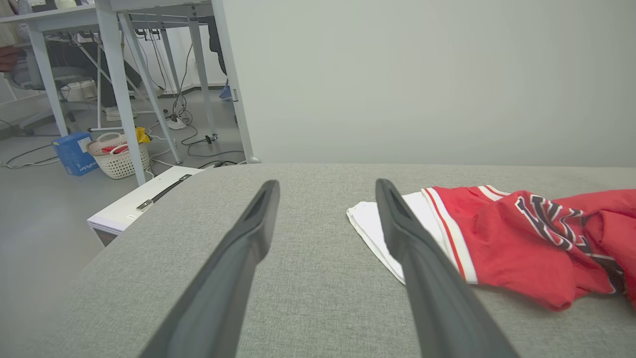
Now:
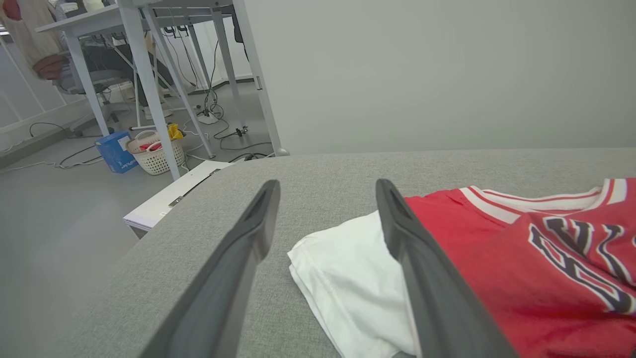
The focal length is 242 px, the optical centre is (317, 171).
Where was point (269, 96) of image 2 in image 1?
[244, 107]
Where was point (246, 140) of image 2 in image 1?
[215, 147]
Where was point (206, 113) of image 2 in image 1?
[174, 118]
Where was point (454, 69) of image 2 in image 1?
[405, 96]
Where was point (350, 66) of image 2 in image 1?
[319, 87]
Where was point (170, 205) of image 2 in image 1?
[137, 208]
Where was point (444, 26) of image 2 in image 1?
[398, 60]
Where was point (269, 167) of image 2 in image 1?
[244, 173]
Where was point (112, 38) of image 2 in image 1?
[77, 35]
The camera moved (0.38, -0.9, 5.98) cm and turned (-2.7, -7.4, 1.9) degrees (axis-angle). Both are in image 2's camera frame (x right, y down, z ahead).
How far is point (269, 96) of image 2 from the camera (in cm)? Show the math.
Same point in image 1: (244, 107)
Lens distortion: small
With the camera's turn undone = (244, 107) rotated by (2.7, 7.4, -1.9) degrees = (274, 99)
Disparity in x = 274 − 269 = 5 px, too small to triangulate
Depth by eye ≈ 63.9 cm
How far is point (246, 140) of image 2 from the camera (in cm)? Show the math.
Same point in image 1: (215, 147)
Lens distortion: small
With the camera's turn undone = (215, 147) rotated by (2.7, 7.4, -1.9) degrees = (249, 139)
Disparity in x = 249 − 246 = 3 px, too small to triangulate
Depth by eye ≈ 146.4 cm
